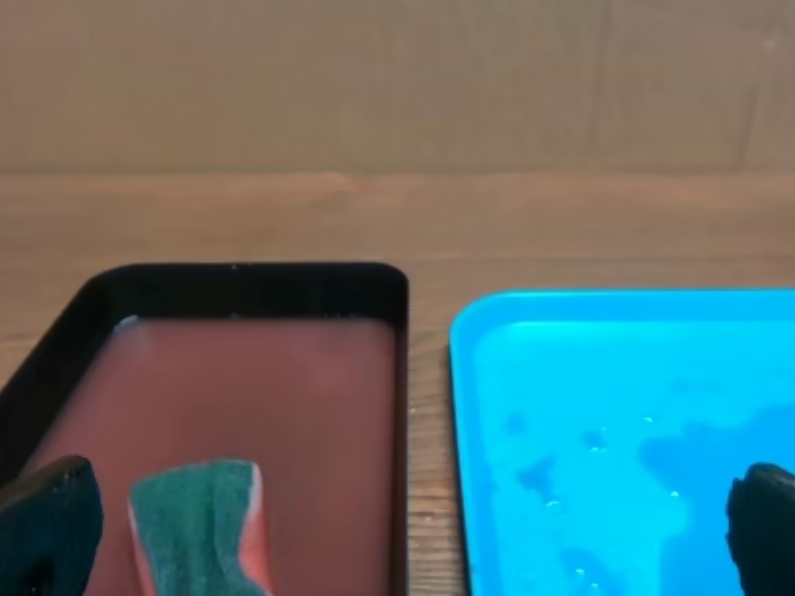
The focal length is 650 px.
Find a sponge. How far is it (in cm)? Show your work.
Location: (199, 530)
Opposite edges: (138, 558), (265, 538)
Size in pixels = sqrt((265 - 138)**2 + (558 - 538)**2) = 129 px
True size ~ 4.7 cm
Depth = focal length * true size / size in pixels = 650 * 4.7 / 129 = 23.7 cm
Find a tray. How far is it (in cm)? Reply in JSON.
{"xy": [631, 392], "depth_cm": 35.0}
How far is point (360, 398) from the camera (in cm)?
34.5
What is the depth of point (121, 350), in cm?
37.6
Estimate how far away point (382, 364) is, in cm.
36.8
